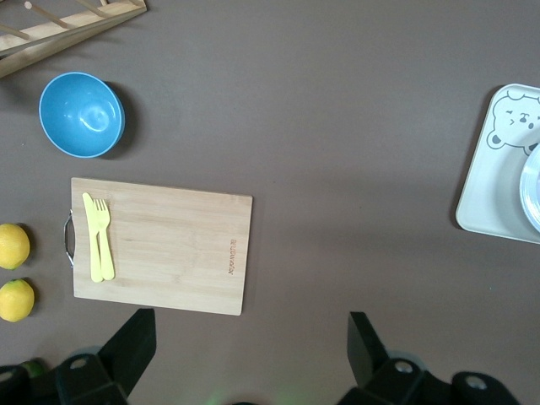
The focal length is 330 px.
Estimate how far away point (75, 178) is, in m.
0.59
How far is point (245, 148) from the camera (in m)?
0.59
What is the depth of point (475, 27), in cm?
54.6
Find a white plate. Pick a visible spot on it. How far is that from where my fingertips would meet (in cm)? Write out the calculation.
Where the fingertips would meet: pixel (252, 329), depth ≈ 16.4 cm
White plate: pixel (490, 210), depth ≈ 60.3 cm
Forward = object depth - fingertip depth = 60.3 - 16.4 = 43.9 cm
Right of the fingertips ≈ 41.6 cm
Down from the fingertips ≈ -5.4 cm
Total distance = √(forward² + right² + down²) = √(43.9² + 41.6² + (-5.4)²) = 60.7 cm
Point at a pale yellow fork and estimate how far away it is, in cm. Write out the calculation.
Location: (102, 210)
Opposite edges: (101, 199), (109, 279)
Size in pixels = √((109 - 101)² + (279 - 199)²) = 80 px
True size ≈ 15.4 cm
Depth = focal length × true size / size in pixels = 330 × 15.4 / 80 = 63.5 cm
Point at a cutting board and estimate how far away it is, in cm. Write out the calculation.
Location: (179, 240)
Opposite edges: (75, 238), (247, 255)
Size in pixels = √((247 - 75)² + (255 - 238)²) = 173 px
True size ≈ 32.4 cm
Depth = focal length × true size / size in pixels = 330 × 32.4 / 173 = 61.8 cm
